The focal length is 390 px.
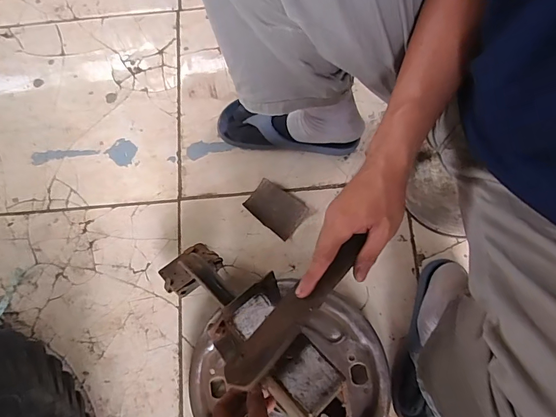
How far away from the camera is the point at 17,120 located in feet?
2.51

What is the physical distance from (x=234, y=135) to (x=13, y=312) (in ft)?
1.63

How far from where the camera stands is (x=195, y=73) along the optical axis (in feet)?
2.52

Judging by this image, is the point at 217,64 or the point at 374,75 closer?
the point at 374,75

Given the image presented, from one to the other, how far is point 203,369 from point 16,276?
0.38 m

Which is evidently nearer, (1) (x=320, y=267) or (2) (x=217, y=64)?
(1) (x=320, y=267)

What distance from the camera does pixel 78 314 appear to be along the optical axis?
2.216ft

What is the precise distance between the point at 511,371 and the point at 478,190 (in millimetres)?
209

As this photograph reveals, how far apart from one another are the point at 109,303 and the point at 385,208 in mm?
519

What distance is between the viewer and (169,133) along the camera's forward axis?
2.432 feet

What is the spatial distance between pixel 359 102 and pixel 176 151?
360 millimetres

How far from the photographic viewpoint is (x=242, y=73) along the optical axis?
1.661 feet

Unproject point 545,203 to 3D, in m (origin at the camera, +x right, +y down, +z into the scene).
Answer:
(0.225, -0.005, 0.327)

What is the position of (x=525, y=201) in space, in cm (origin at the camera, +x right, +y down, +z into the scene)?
(22.4, -0.6, 35.1)

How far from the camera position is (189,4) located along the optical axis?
0.82 metres

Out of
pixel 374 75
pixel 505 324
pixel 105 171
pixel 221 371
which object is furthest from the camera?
pixel 105 171

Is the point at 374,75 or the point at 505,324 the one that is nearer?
the point at 505,324

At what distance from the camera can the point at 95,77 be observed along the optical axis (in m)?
0.77

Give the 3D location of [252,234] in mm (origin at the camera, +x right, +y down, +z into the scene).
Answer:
(-45, 46, 691)

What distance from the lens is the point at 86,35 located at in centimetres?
80.3

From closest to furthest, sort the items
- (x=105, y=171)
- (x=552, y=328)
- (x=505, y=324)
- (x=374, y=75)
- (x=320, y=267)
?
(x=552, y=328) → (x=505, y=324) → (x=320, y=267) → (x=374, y=75) → (x=105, y=171)

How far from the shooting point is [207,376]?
622mm

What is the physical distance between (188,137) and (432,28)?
485 millimetres
